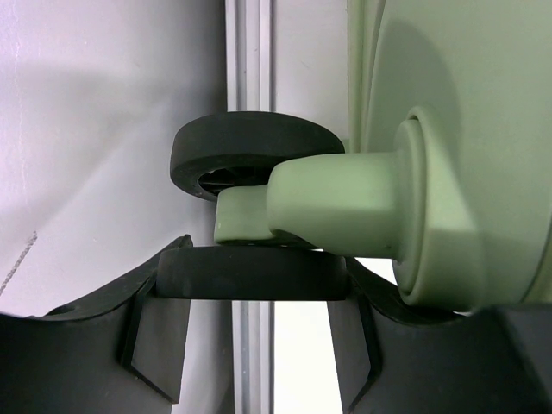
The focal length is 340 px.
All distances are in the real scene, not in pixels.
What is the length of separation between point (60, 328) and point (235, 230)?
5.5cm

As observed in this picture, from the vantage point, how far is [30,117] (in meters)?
0.16

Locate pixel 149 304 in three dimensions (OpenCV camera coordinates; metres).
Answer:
(-0.031, 0.023, 0.080)

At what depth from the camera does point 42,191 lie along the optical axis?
171 mm

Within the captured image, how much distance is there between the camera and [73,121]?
0.18 metres

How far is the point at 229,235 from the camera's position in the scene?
96 millimetres

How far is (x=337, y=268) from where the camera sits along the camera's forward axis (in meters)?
0.10

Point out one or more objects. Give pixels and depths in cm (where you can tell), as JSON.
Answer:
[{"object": "metal rail", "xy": [248, 69]}, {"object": "black wheel", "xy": [250, 274], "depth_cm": 8.9}]

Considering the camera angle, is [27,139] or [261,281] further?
[27,139]

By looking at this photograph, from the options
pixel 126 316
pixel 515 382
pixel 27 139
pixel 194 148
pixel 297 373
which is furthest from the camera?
pixel 297 373

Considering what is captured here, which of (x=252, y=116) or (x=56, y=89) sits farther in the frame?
(x=56, y=89)

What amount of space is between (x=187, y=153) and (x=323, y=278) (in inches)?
1.96

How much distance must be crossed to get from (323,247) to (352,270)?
3.4 cm

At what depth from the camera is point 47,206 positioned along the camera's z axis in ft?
0.57

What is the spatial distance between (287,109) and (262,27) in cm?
6.2

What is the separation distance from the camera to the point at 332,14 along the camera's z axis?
0.790ft

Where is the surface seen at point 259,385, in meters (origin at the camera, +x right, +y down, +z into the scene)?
(-0.022, 0.190, 0.366)

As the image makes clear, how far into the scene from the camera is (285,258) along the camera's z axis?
0.297 feet
